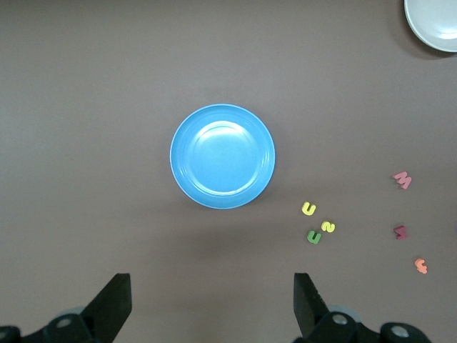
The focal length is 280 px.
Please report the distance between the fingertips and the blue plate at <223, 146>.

39.1 centimetres

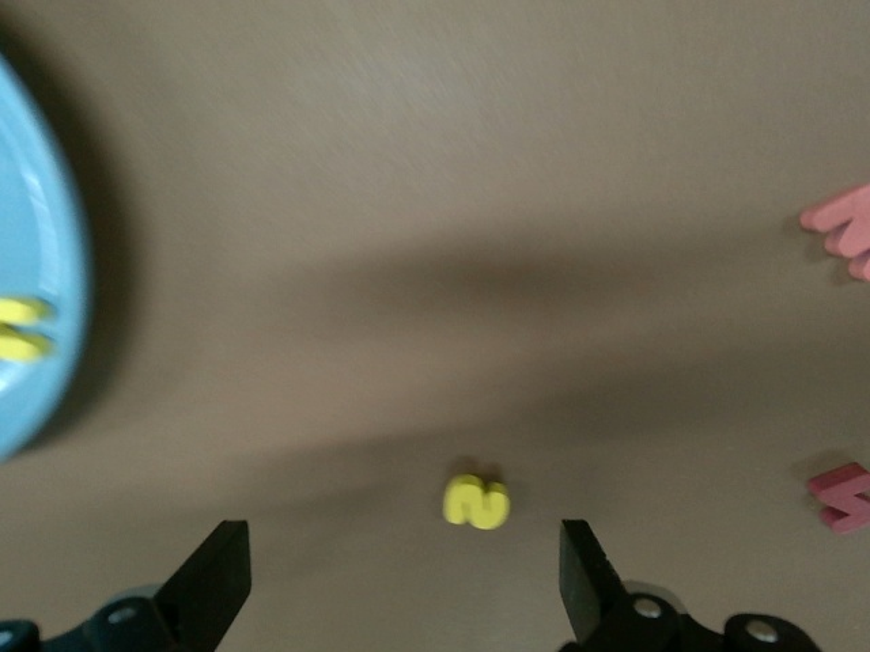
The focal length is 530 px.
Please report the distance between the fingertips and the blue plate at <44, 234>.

16.2 centimetres

